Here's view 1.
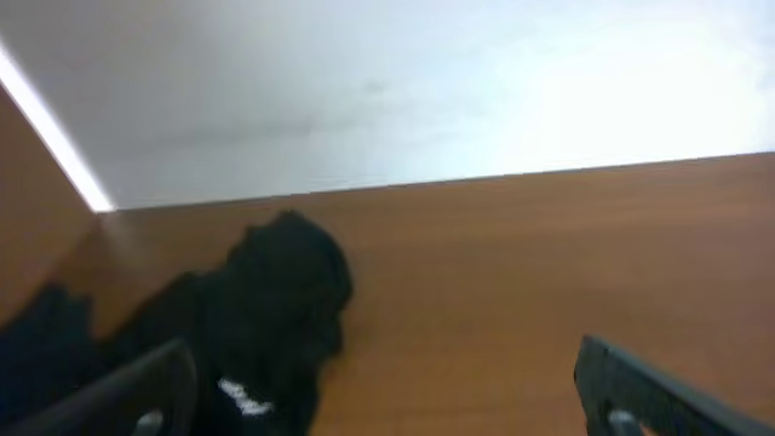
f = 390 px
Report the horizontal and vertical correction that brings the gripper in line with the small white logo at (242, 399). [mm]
left 122, down 206
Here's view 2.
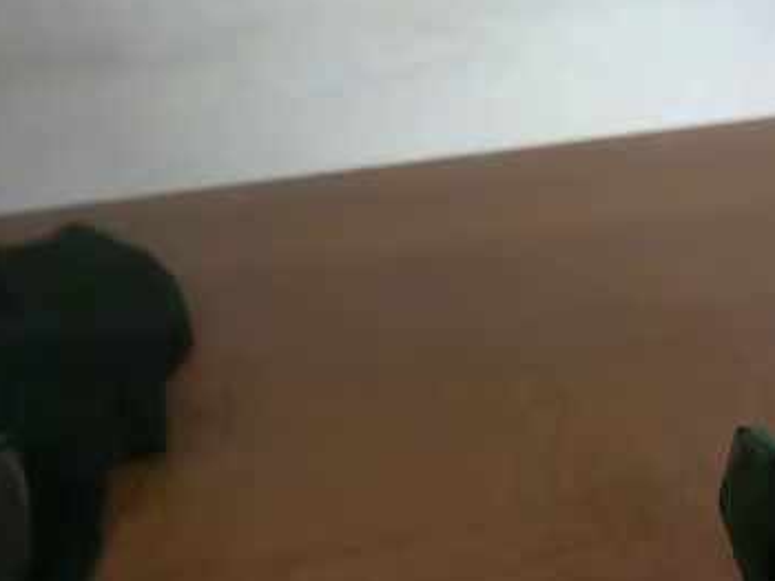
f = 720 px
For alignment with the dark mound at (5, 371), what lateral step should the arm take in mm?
left 164
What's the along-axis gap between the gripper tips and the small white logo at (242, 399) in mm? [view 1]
155
